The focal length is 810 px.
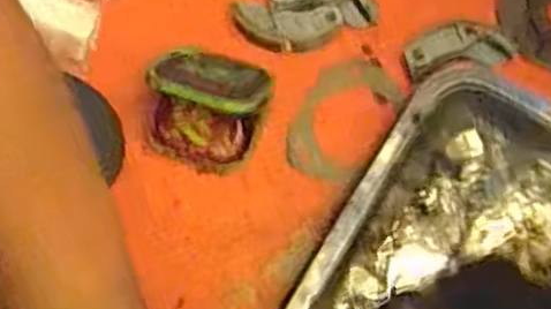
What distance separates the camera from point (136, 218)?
58.5 centimetres

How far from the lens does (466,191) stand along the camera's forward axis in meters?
0.573

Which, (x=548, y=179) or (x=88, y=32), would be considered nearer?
(x=548, y=179)

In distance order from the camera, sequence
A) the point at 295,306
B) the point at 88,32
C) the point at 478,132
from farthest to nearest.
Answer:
the point at 88,32, the point at 478,132, the point at 295,306

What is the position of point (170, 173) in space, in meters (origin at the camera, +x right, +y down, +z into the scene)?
(-0.077, 0.014, 0.596)

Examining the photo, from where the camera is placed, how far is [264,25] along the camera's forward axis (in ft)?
2.043

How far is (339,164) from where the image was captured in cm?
59.8

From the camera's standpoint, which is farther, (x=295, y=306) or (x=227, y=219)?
(x=227, y=219)

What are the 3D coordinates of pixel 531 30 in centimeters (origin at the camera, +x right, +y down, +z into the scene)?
(20.8, -10.0, 64.6)

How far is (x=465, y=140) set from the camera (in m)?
0.580

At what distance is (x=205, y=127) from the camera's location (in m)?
0.612

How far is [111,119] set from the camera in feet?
1.945

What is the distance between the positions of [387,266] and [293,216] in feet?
0.256

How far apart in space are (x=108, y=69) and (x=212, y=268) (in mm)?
203

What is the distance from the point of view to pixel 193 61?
0.588 m

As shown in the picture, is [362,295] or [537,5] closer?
[362,295]

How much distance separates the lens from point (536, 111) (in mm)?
556

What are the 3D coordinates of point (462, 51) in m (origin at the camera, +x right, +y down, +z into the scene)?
(0.141, -0.078, 0.605)

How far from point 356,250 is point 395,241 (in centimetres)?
2.8

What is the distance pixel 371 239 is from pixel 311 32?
17.0 cm

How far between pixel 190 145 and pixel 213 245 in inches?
3.01

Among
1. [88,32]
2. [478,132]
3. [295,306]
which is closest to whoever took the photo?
[295,306]

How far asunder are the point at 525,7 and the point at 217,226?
12.00 inches
